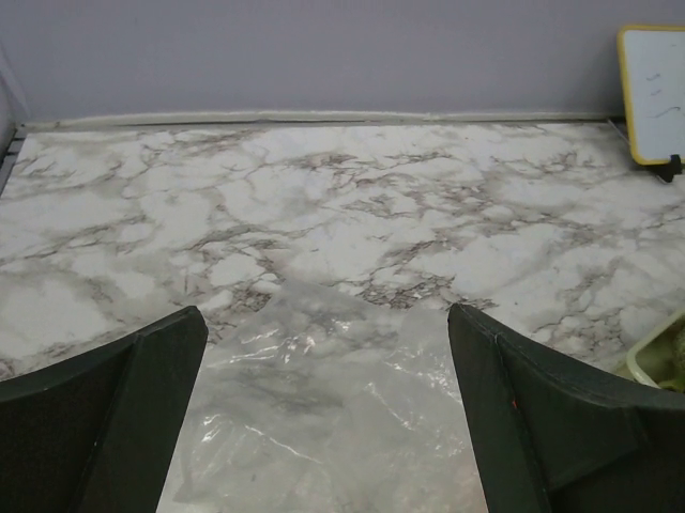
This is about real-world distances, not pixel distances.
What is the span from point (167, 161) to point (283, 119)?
0.183 meters

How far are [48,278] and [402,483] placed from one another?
39.9 centimetres

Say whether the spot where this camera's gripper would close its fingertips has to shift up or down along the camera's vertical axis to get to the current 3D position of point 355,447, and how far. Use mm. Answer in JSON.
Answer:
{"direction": "down", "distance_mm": 142}

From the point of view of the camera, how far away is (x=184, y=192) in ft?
1.693

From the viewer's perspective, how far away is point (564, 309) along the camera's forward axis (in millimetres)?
471

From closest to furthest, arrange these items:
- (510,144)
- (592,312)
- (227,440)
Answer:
1. (227,440)
2. (592,312)
3. (510,144)

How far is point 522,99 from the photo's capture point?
69.8 centimetres

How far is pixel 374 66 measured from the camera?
60.9 cm

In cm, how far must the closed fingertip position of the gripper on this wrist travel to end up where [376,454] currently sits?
25.9

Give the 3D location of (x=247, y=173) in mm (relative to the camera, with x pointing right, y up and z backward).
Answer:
(-129, 116, -547)

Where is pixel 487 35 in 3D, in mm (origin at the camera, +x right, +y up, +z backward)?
(203, 327, -599)

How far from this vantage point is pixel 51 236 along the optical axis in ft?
1.500

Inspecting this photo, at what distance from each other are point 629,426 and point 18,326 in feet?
1.595

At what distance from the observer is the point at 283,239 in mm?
488

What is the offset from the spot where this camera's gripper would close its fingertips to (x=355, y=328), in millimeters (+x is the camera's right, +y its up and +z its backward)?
(17, -49, -280)

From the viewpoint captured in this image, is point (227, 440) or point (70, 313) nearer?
point (227, 440)

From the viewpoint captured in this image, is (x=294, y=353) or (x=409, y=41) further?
(x=409, y=41)

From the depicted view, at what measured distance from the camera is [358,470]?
0.351 metres

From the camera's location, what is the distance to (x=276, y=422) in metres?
0.367

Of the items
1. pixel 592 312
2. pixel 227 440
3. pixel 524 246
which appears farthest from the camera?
pixel 524 246

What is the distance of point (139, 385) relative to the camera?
0.329ft

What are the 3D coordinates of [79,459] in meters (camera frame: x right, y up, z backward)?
(-0.050, -0.037, -0.078)

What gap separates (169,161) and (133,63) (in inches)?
5.60

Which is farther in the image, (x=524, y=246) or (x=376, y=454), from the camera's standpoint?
(x=524, y=246)

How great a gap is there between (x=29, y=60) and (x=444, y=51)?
55.4 centimetres

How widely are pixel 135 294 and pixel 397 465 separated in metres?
0.304

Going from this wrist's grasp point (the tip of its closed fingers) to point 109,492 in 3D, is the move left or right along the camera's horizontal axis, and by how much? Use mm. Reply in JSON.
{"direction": "left", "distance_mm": 43}
